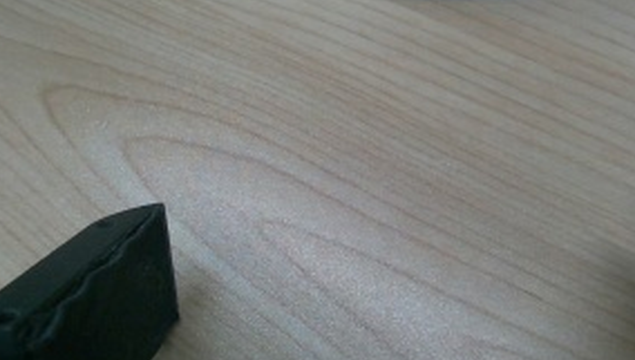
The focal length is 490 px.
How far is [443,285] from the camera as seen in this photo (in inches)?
3.69

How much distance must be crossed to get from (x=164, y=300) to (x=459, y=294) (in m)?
0.05

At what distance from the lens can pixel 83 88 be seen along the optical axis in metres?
0.13

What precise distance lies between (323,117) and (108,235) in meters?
0.06

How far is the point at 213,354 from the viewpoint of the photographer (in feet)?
0.30

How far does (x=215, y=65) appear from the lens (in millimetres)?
126

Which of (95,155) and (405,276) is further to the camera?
(95,155)

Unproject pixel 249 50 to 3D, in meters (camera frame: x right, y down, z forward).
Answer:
(-0.017, -0.033, 0.127)

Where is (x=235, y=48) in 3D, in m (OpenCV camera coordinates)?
(-0.021, -0.034, 0.128)

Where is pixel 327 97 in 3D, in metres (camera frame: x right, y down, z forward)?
(0.003, -0.020, 0.118)

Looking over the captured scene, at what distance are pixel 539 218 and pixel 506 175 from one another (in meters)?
0.01

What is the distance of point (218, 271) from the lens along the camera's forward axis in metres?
0.10

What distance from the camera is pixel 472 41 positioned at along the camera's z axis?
0.12 meters

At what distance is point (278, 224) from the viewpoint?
10.3cm

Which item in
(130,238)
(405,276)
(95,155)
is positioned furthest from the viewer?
(95,155)

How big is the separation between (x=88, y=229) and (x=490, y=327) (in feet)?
0.23

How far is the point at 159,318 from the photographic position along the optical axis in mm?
81

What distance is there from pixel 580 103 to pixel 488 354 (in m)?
0.06

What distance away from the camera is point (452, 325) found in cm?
9.0

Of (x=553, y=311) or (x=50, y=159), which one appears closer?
(x=553, y=311)

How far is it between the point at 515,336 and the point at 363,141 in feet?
0.17

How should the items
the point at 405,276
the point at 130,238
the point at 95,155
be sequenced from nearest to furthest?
the point at 130,238, the point at 405,276, the point at 95,155

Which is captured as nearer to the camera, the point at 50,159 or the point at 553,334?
the point at 553,334
